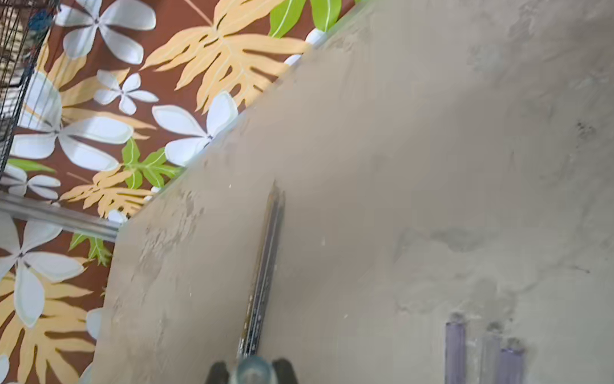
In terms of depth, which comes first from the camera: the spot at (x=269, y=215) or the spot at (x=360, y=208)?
the spot at (x=360, y=208)
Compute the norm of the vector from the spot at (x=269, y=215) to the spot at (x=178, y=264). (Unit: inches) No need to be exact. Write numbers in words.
nine inches
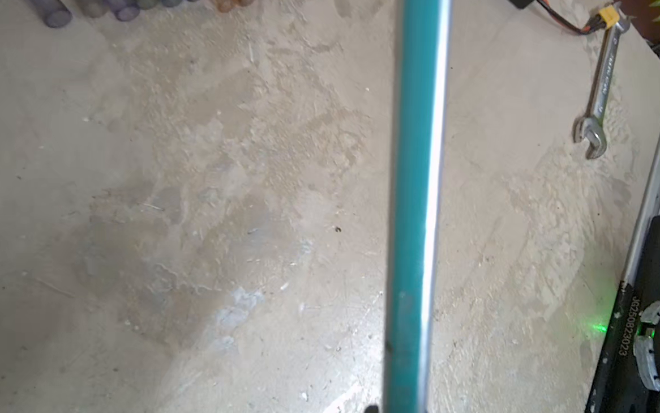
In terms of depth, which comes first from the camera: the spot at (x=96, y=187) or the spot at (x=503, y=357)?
the spot at (x=96, y=187)
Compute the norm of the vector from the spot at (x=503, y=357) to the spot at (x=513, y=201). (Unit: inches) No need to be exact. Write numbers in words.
four inches
